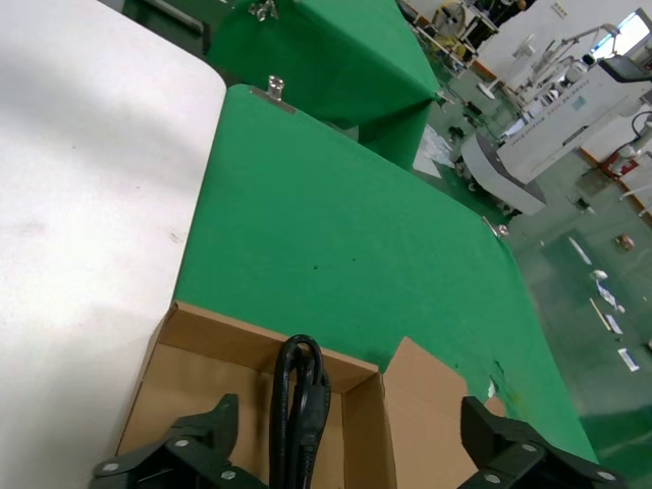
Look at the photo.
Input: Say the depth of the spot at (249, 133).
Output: Depth: 51.7 centimeters.
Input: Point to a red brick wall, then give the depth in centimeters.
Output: I don't see a red brick wall.
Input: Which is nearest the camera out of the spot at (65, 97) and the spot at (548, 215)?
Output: The spot at (65, 97), it seems.
